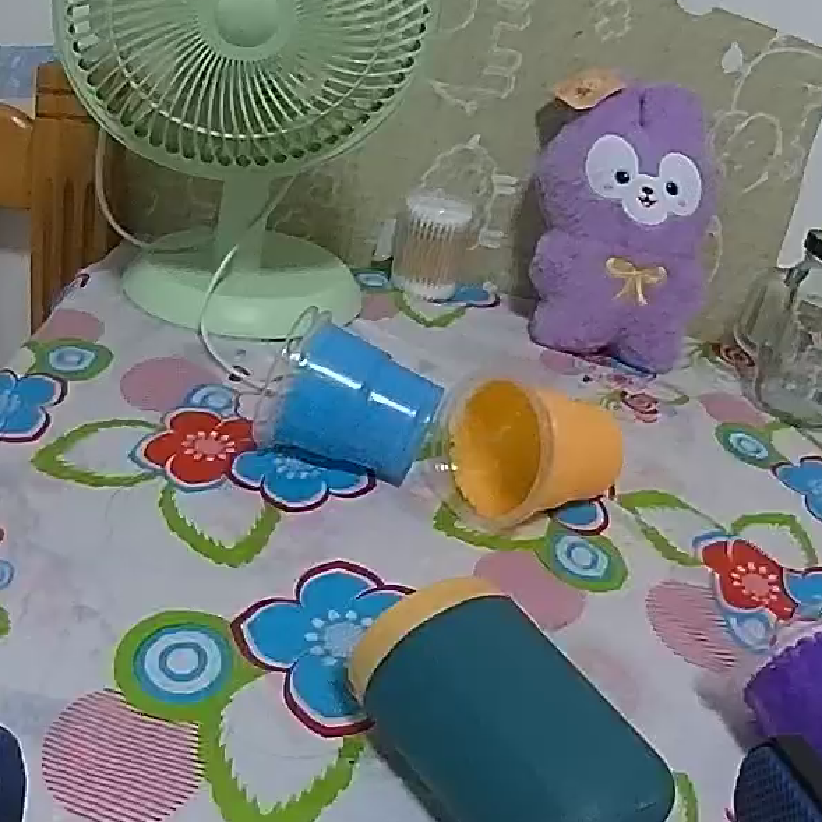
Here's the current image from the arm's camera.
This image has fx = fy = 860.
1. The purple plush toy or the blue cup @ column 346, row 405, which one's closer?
blue cup
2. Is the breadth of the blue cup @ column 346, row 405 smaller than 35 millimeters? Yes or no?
no
